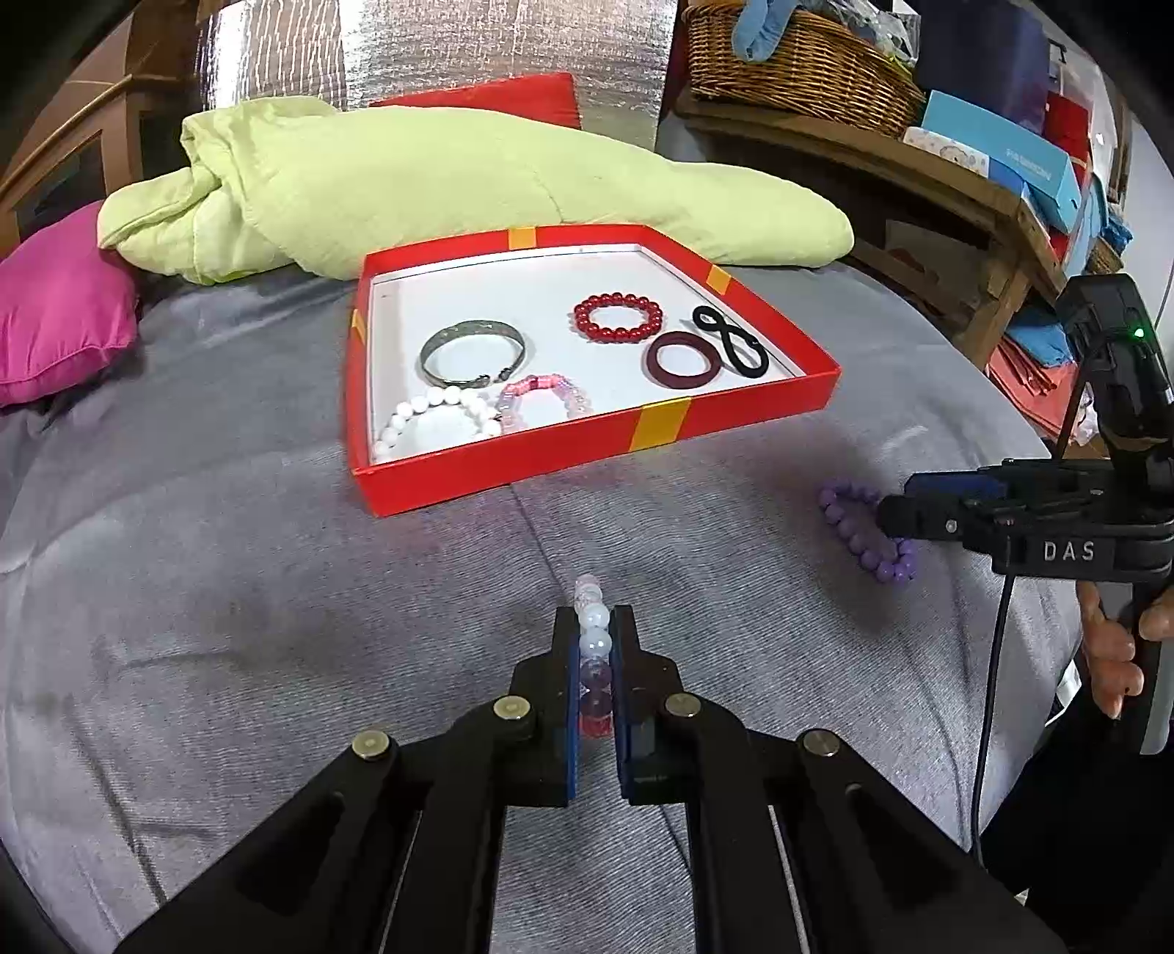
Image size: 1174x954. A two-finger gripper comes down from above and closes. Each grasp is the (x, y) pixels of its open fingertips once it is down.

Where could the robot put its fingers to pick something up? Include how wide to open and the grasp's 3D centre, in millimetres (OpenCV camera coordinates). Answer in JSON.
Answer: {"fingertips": [[474, 315], [482, 354]], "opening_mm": 52, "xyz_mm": [-69, -108, 265]}

